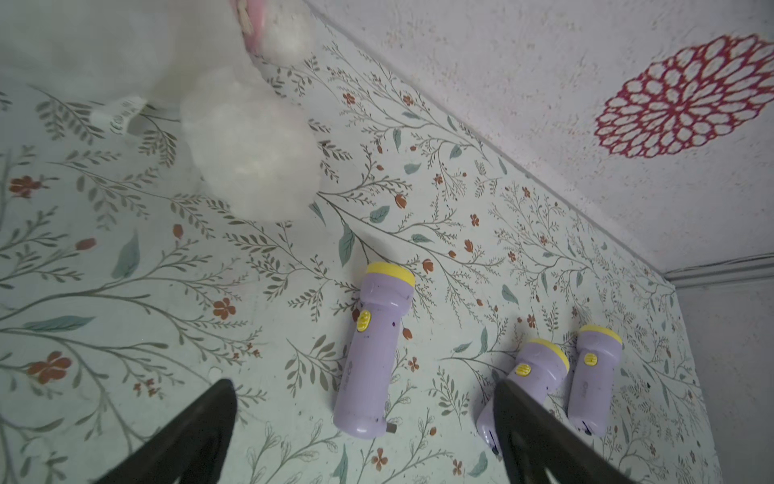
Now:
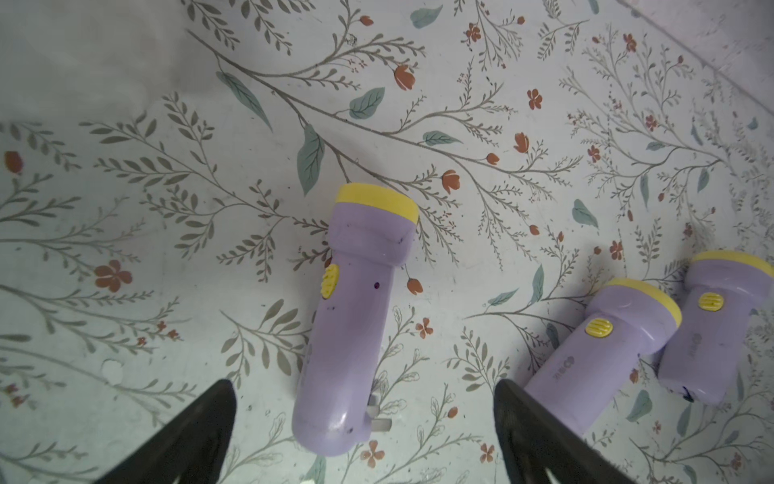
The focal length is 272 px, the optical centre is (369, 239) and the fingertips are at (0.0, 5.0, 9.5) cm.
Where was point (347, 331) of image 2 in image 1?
[377, 351]
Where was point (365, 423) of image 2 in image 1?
[383, 420]
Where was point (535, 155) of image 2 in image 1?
[477, 254]
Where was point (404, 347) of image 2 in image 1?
[401, 377]
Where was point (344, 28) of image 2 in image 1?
[367, 170]
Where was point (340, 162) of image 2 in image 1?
[363, 248]
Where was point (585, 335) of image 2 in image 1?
[514, 374]
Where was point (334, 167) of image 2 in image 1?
[360, 251]
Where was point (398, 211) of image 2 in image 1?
[407, 280]
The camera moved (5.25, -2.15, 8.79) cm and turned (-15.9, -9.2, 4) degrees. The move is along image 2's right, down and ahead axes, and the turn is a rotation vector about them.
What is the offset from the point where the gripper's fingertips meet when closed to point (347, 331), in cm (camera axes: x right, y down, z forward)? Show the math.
Same point in image 1: (377, 351)
Lens distortion: small
With the camera's turn undone = (377, 351) rotated by (15.9, 9.2, -4) degrees = (424, 269)
Shift in x = 424 - 347 = 77 px
Pixels from centre = 424 - 369 = 55 px
Depth = (focal length * move right - pixels from centre * move ahead) / shift = (272 * 5.25 - 55 * 8.79) / 77 = (1428 - 483.45) / 77 = 944.55 / 77 = 12.3 cm
Right of the camera ≈ -1.0 cm
Down from the camera ≈ 3.9 cm
Offset = (right, down, depth) - fingertips = (-1.0, 3.9, 12.3) - (0.0, 5.0, 9.5) = (-1.0, -1.1, 2.8) cm
Would the fingertips close on that exact spot? no
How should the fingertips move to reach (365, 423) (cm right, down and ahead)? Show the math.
Same point in image 1: (383, 420)
Lens distortion: small
With the camera's turn undone = (383, 420) rotated by (15.9, 9.2, -4) degrees = (432, 326)
Shift in y = 326 - 423 = -97 px
Pixels from centre = 326 - 239 = 87 px
Depth = (focal length * move down - pixels from centre * move ahead) / shift = (272 * (-2.15) - 87 * 8.79) / (-97) = (-584.8 - 764.73) / (-97) = -1349.53 / (-97) = 13.9 cm
Right of the camera ≈ -0.2 cm
Down from the camera ≈ 8.8 cm
Offset = (right, down, depth) - fingertips = (-0.2, 8.8, 13.9) - (0.0, 5.0, 9.5) = (-0.2, 3.8, 4.4) cm
Would the fingertips close on that exact spot? no
